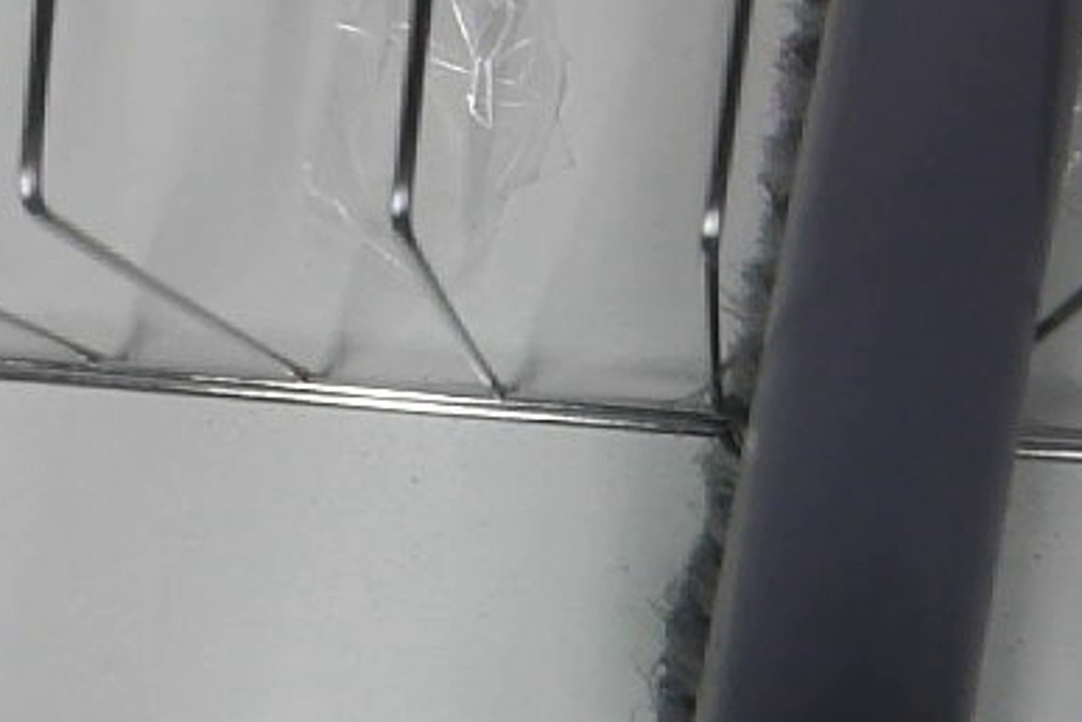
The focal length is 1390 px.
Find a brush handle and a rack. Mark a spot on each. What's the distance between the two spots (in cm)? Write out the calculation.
Brush handle: at (854, 650), depth ≈ 14.7 cm
Rack: at (409, 286), depth ≈ 25.4 cm
Offset across the image ≈ 8.8 cm
Depth offset = 25.4 − 14.7 = 10.7 cm
Distance = √(offset across the image² + depth offset²) = √(8.8² + 10.7²) = 13.9 cm
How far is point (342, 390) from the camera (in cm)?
25.5
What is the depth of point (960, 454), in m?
0.15
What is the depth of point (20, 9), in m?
0.26
